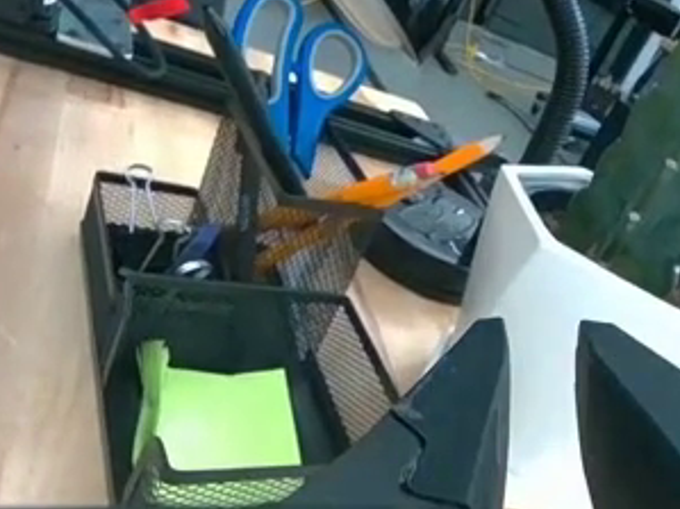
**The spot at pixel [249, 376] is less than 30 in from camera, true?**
yes

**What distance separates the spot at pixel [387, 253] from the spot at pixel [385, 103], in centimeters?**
About 33.8 cm, straight-line.

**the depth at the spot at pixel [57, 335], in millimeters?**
Maybe 356 mm.

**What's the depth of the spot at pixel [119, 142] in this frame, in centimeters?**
It's about 51.8 cm away.

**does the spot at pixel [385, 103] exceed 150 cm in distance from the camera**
no

